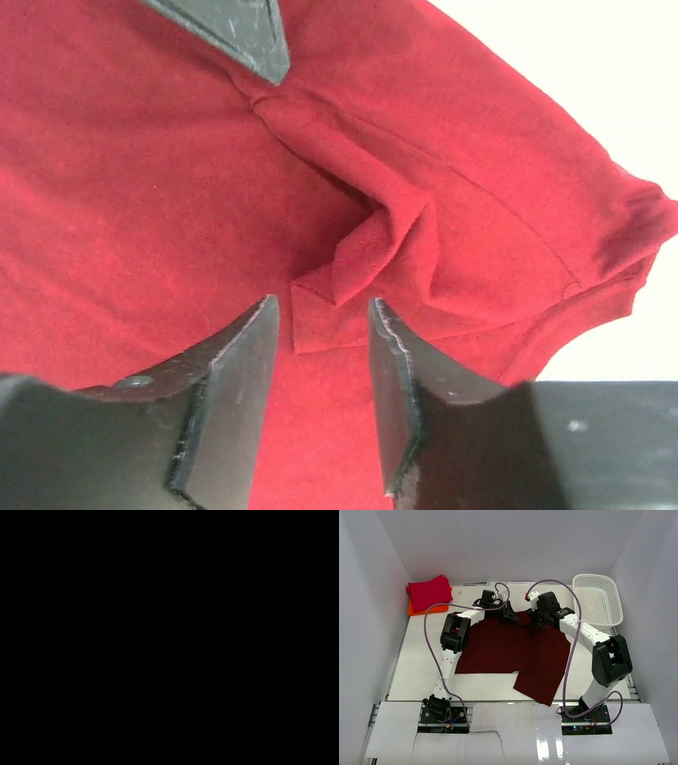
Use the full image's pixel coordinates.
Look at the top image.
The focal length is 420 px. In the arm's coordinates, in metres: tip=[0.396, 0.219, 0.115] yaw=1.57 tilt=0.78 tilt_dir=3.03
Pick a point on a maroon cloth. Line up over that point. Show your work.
Maroon cloth: pixel (350, 266)
Where the gripper would land: (310, 270)
Error right in the picture ≈ 0.020 m
Error up in the picture ≈ 0.005 m
Picture right, in the arm's axes = (cos(yaw), sin(yaw)) = (cos(1.57), sin(1.57)) = (0.001, 1.000)
Picture up, in the arm's axes = (-sin(yaw), cos(yaw)) = (-1.000, 0.001)
Move = error right * picture right + error up * picture up = 0.020 * (0.001, 1.000) + 0.005 * (-1.000, 0.001) = (-0.005, 0.020) m
Target = tip + move = (0.396, 0.219) + (-0.005, 0.020) = (0.391, 0.239) m
Distance to move = sqrt((-0.005)^2 + 0.020^2) = 0.021 m
Already lined up (within 0.02 m)? 0.021 >= 0.02, so no
